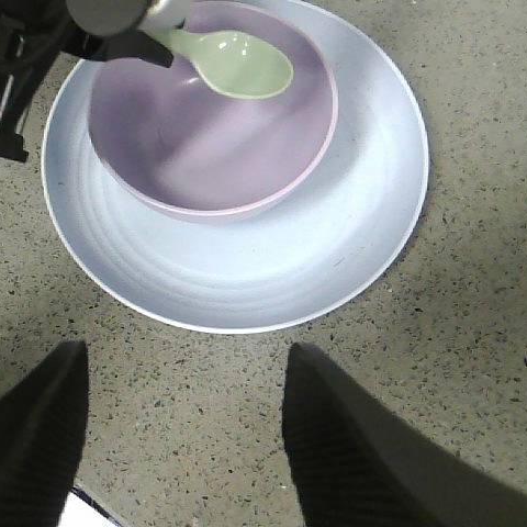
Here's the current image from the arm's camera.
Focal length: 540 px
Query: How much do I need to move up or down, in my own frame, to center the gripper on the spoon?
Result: 2.2 inches up
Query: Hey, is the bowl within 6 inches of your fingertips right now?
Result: no
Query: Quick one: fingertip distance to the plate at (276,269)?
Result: 7.9 inches
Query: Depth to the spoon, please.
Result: 11.1 inches
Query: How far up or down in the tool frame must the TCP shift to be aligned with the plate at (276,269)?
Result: 2.2 inches down
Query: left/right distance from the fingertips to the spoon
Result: 1.2 inches right
